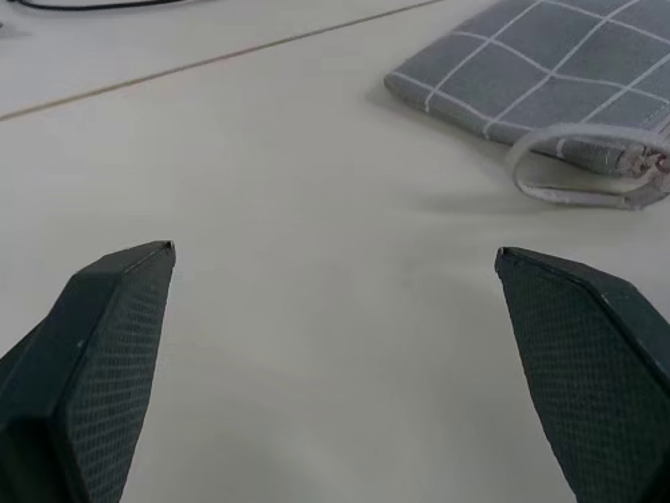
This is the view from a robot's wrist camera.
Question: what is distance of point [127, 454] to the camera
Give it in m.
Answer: 0.074

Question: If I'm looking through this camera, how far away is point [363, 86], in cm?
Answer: 28.0

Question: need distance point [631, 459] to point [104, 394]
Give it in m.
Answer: 0.065

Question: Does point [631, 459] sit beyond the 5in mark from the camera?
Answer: Nope.

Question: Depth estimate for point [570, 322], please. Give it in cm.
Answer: 7.9

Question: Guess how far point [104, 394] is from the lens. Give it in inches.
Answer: 2.5

